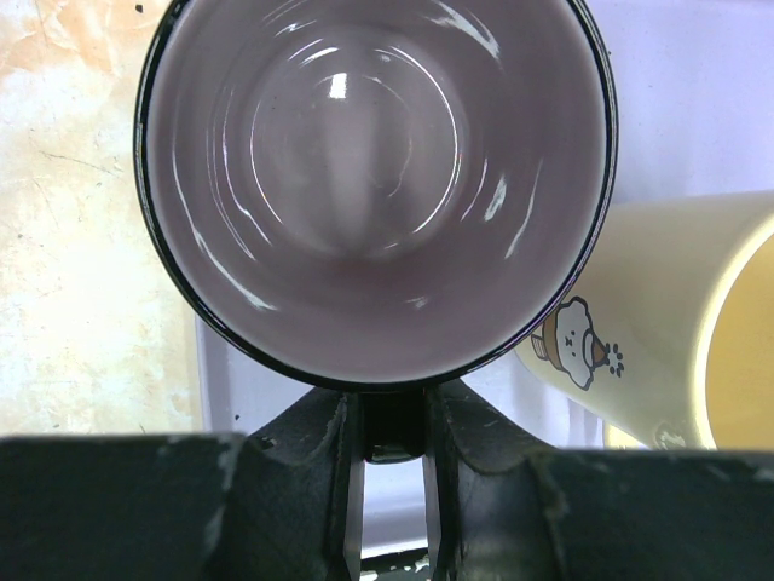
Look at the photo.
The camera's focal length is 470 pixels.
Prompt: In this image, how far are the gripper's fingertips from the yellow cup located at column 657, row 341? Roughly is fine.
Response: about 3 inches

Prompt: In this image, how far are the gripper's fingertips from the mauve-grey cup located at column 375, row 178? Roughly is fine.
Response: about 2 inches

